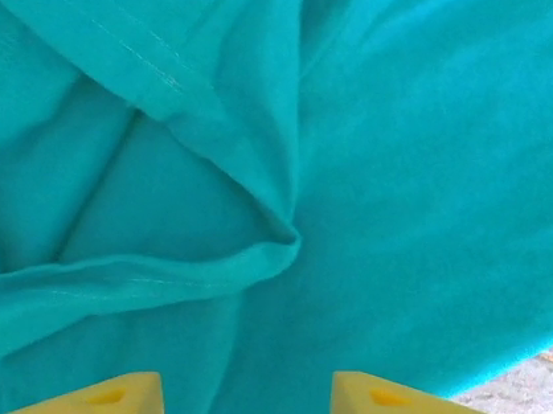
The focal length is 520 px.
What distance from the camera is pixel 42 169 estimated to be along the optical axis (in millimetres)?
161

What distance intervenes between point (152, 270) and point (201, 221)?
2.0cm

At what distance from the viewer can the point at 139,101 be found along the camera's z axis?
0.155 metres

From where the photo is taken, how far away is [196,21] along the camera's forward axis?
15.6 cm

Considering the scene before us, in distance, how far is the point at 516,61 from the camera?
0.145 meters

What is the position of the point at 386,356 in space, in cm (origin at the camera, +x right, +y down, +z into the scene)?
(3.0, 4.1, 14.5)

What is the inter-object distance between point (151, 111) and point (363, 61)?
0.064 metres

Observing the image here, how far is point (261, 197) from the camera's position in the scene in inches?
5.89

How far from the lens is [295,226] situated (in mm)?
151

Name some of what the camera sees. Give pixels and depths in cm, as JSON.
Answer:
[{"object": "folded sleeve", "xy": [139, 177], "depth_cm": 15.9}]

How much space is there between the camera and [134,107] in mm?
158

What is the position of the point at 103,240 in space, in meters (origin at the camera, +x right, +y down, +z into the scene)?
(-0.054, 0.010, 0.160)

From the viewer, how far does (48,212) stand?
0.161 metres

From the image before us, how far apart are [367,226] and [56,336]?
103 mm

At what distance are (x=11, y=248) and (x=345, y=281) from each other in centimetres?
10.6
